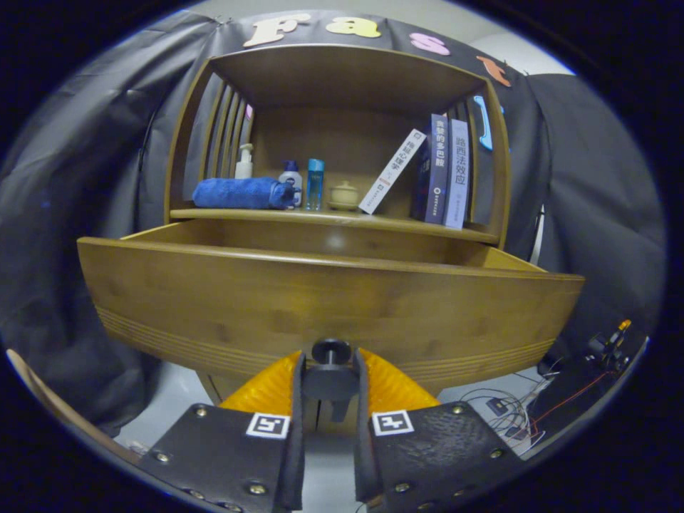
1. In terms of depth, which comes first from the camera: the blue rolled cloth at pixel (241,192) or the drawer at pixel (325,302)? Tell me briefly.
the drawer
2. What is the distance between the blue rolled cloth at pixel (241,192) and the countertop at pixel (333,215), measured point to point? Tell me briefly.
Roughly 16.0 cm in a straight line.
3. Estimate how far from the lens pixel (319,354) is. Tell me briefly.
It's about 13.2 cm away.
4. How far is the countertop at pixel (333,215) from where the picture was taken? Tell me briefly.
31.8 cm, roughly.
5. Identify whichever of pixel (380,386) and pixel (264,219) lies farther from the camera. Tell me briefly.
It would be pixel (264,219).
